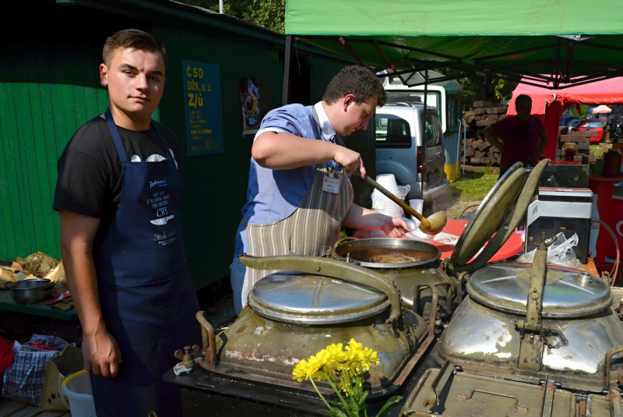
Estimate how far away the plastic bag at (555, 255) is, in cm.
253.7
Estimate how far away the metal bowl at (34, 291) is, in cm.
393.6
